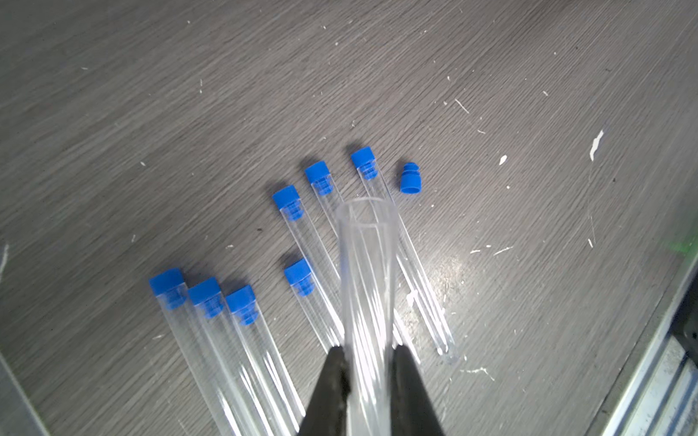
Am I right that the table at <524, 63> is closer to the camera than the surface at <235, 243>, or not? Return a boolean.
False
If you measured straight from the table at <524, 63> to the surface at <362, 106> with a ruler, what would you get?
About 17.0cm.
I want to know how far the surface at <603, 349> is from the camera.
About 26.1cm.
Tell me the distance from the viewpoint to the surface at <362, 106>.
About 21.8cm.
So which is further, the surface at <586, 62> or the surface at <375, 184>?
The surface at <586, 62>.
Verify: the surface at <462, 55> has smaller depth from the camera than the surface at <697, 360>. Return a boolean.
True
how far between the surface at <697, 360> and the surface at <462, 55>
About 36.6cm.
